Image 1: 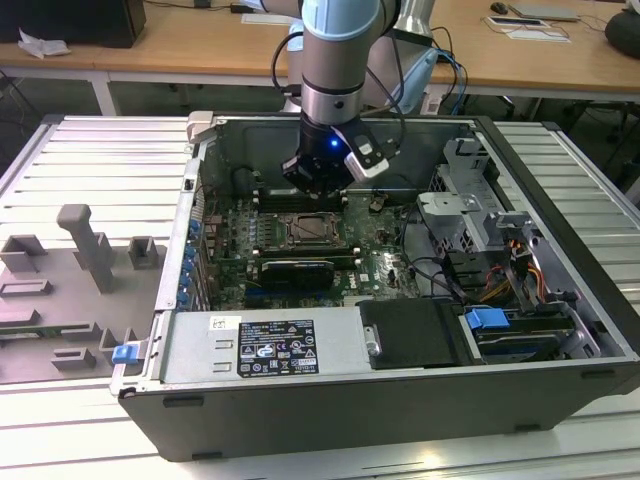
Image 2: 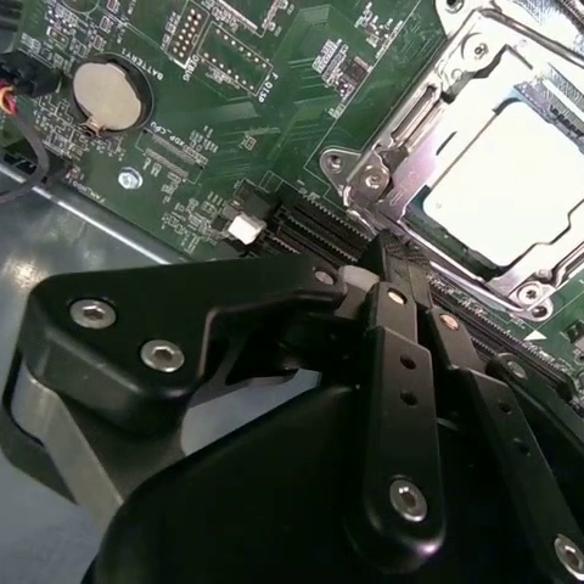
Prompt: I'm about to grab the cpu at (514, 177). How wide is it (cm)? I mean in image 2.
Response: 4.3

